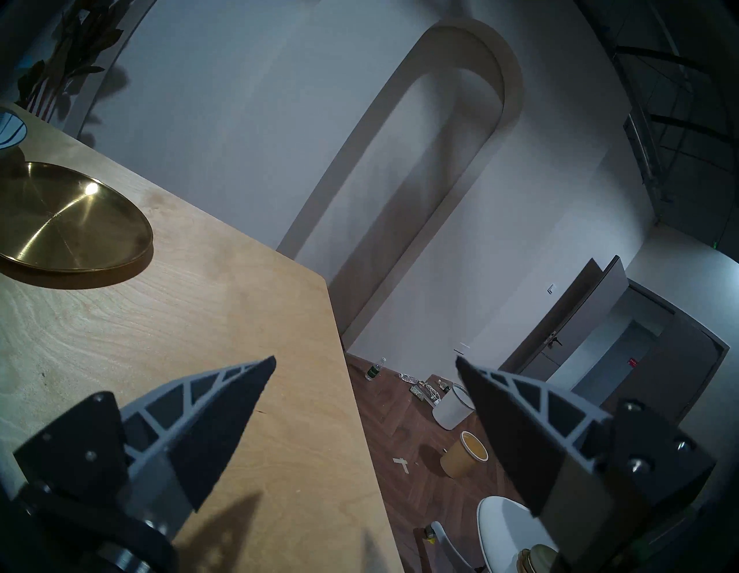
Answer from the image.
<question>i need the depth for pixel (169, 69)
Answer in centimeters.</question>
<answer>Around 116.7 centimeters</answer>
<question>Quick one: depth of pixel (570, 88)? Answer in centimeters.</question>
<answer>Around 158.9 centimeters</answer>
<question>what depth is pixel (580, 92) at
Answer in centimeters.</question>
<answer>Around 162.1 centimeters</answer>
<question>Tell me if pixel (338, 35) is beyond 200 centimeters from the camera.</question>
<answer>No</answer>
